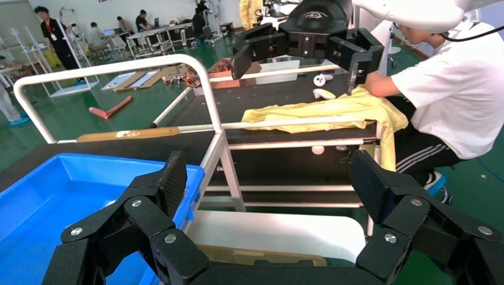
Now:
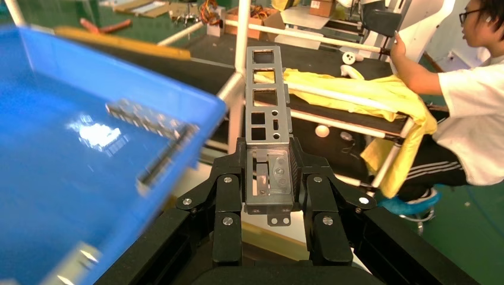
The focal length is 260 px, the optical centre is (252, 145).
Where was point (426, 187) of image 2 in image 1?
[428, 172]
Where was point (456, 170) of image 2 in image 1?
[443, 151]
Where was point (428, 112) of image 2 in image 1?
[394, 111]
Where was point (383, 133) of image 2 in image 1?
[361, 139]
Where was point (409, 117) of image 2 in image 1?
[377, 121]
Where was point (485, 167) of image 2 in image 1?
[468, 140]
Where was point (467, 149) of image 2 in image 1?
[446, 129]
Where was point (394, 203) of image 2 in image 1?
hidden
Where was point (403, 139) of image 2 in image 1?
[379, 140]
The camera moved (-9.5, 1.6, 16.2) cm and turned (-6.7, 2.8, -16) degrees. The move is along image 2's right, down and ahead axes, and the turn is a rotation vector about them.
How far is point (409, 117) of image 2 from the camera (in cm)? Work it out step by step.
In image 1: (377, 121)
Lens distortion: small
With the camera's turn undone = (377, 121) rotated by (6.7, -2.8, 16) degrees = (369, 125)
Disparity in x = 369 - 409 = -40 px
Pixels from centre = 369 - 252 = 117 px
Depth = (focal length · move right - pixels from centre · move ahead) / disparity = (260 · (-9.5) - 117 · 16.2) / (-40) = (-2470 - 1895.4) / (-40) = -4365.4 / (-40) = 109.1 cm
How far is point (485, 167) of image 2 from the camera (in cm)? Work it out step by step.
In image 1: (468, 140)
Lens distortion: small
With the camera's turn undone = (468, 140) rotated by (6.7, -2.8, 16) degrees = (444, 166)
Disparity in x = 444 - 485 = -41 px
Pixels from centre = 444 - 252 = 192 px
Depth = (focal length · move right - pixels from centre · move ahead) / disparity = (260 · (-9.5) - 192 · 16.2) / (-41) = (-2470 - 3110.4) / (-41) = -5580.4 / (-41) = 136.1 cm
